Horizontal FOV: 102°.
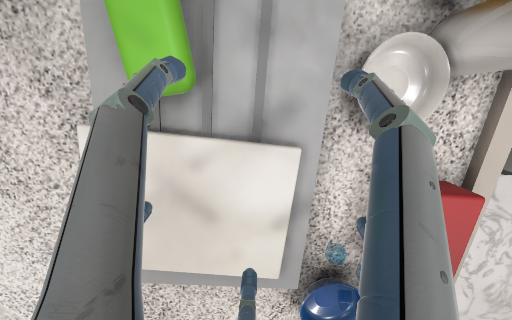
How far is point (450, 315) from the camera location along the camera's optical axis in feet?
0.11

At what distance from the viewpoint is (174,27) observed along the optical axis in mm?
175

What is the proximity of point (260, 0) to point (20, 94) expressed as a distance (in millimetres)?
296

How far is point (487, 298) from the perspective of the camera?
5.289ft

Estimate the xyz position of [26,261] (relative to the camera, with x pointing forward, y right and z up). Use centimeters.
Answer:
(31.0, -33.9, -15.0)

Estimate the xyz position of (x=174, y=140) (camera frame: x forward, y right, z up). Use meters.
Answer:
(0.223, -0.087, 0.021)

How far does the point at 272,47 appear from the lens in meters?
0.21

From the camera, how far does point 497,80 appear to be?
0.26 m

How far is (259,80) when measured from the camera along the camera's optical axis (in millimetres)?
217

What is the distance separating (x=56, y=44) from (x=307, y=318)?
0.49 metres

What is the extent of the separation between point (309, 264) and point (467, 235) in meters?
0.20

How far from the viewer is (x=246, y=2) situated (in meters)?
0.20

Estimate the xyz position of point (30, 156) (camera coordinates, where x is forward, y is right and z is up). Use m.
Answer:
(0.268, -0.288, 0.004)

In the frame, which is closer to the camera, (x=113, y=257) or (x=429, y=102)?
(x=113, y=257)

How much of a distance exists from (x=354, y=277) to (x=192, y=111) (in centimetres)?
34.6

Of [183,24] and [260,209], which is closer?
[183,24]

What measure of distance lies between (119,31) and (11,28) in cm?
17.1

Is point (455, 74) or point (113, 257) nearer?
point (113, 257)

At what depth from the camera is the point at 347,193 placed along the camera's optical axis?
0.29 m

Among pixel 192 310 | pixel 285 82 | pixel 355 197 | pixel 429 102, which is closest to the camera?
pixel 285 82

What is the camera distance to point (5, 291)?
32.3cm

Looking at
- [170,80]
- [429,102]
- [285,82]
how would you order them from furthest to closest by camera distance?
[429,102] > [285,82] > [170,80]

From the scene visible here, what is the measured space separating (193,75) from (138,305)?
19.2 cm
